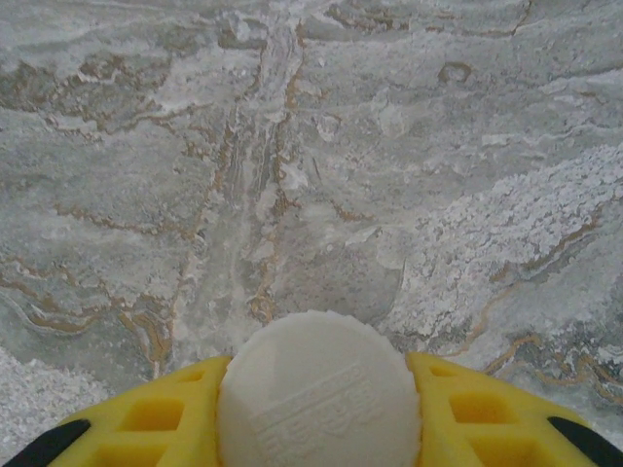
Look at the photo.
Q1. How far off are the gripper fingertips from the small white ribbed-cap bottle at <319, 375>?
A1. About 0.8 inches straight-line.

